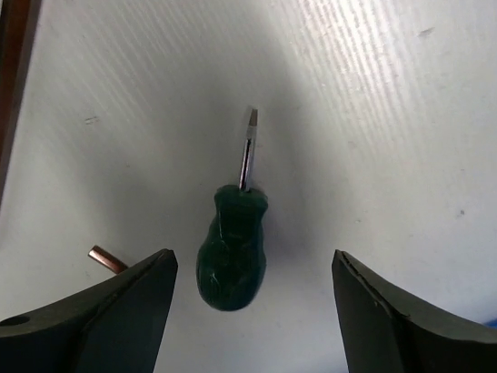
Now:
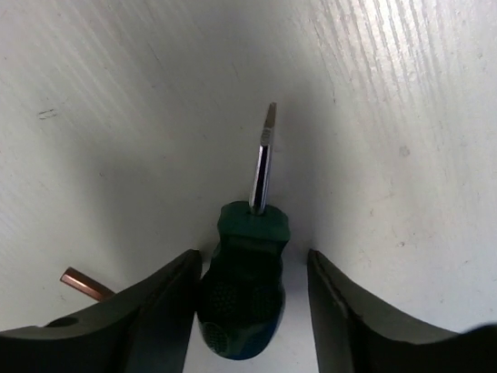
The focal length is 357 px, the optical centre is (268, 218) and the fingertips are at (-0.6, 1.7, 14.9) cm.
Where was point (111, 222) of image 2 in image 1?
[132, 206]
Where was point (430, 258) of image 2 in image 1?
[381, 233]
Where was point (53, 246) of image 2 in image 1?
[84, 228]
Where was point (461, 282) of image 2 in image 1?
[409, 253]
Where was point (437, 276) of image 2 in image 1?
[389, 248]
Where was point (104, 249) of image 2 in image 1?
[124, 229]
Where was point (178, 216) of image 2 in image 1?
[184, 197]
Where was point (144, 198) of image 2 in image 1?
[159, 185]
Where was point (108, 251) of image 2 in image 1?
[127, 230]
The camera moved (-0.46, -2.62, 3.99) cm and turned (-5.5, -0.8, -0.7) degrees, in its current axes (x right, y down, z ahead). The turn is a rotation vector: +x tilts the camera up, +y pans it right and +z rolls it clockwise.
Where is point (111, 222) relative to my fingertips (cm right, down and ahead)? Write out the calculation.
Same point in image 1: (132, 206)
Lens distortion: small
Corrected for the turn = (132, 206) rotated by (5.5, 0.8, 0.7) degrees = (137, 170)
Parallax in y = 170 - 222 = -52 px
Pixels from centre = 170 - 218 = -48 px
Depth = (focal length * move down - pixels from centre * move ahead) / parallax = (357 * (-2.62) - (-48) * 3.99) / (-52) = (-935.34 - (-191.52)) / (-52) = -743.82 / (-52) = 14.3 cm
Right of the camera = (x - centre x) * depth / focal length = (111 - 268) * 14.3 / 357 = -6.3 cm
Down from the camera = (y - centre y) * depth / focal length = (222 - 218) * 14.3 / 357 = 0.2 cm
Offset = (right, down, depth) - fingertips = (-6.3, 0.2, 14.3) - (-0.6, 1.7, 14.9) = (-5.7, -1.5, -0.6) cm
If I closed now, would that point be between the fingertips? no
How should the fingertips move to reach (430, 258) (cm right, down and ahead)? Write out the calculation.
Same point in image 1: (381, 233)
Lens distortion: small
Corrected for the turn = (381, 233) rotated by (5.5, 0.8, 0.7) degrees = (387, 200)
Parallax in y = 200 - 258 = -58 px
Pixels from centre = 200 - 218 = -18 px
Depth = (focal length * move down - pixels from centre * move ahead) / parallax = (357 * (-2.62) - (-18) * 3.99) / (-58) = (-935.34 - (-71.82)) / (-58) = -863.52 / (-58) = 14.9 cm
Right of the camera = (x - centre x) * depth / focal length = (430 - 268) * 14.9 / 357 = 6.8 cm
Down from the camera = (y - centre y) * depth / focal length = (258 - 218) * 14.9 / 357 = 1.7 cm
Offset = (right, down, depth) - fingertips = (6.8, 1.7, 14.9) - (-0.6, 1.7, 14.9) = (7.4, 0.0, 0.0) cm
If I closed now, would that point be between the fingertips? no
